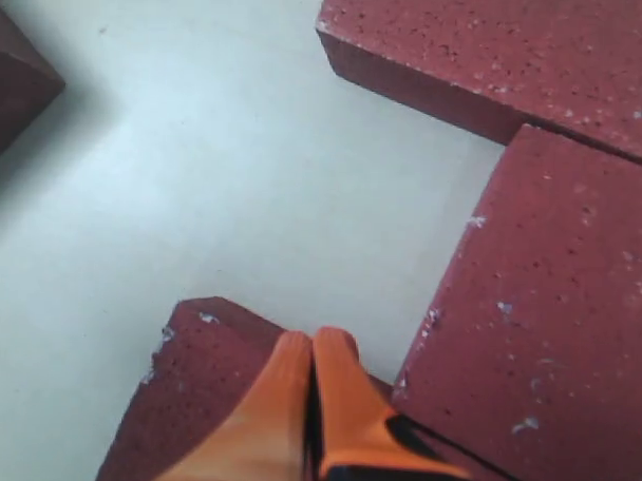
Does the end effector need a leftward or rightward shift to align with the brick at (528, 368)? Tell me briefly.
For alignment with the brick at (528, 368), the direction of travel is right.
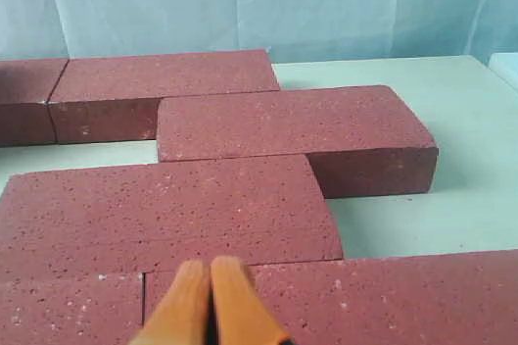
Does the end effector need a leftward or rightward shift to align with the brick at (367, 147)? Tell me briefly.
For alignment with the brick at (367, 147), the direction of travel is right.
